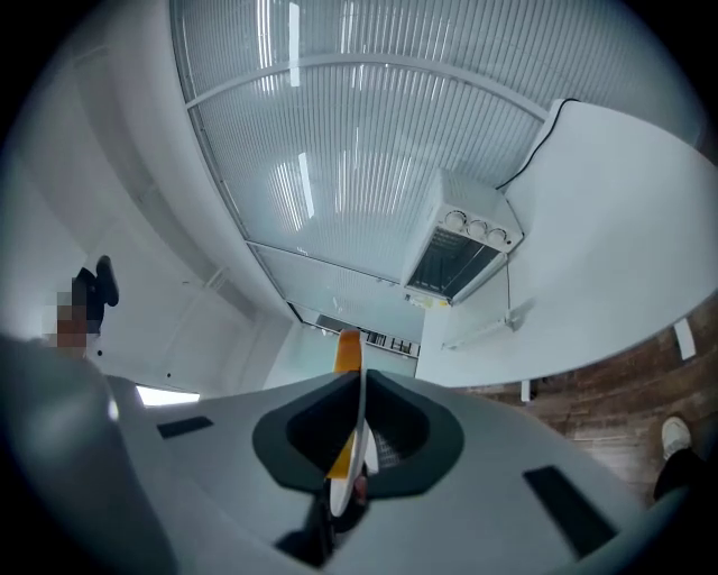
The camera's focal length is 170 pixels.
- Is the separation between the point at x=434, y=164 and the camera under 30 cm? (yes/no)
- No
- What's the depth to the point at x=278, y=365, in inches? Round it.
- ~103 in
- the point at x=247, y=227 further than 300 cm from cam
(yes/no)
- No
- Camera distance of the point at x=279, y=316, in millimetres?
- ~2999 mm
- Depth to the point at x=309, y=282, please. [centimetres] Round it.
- ~155 cm
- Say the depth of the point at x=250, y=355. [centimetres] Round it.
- ~266 cm
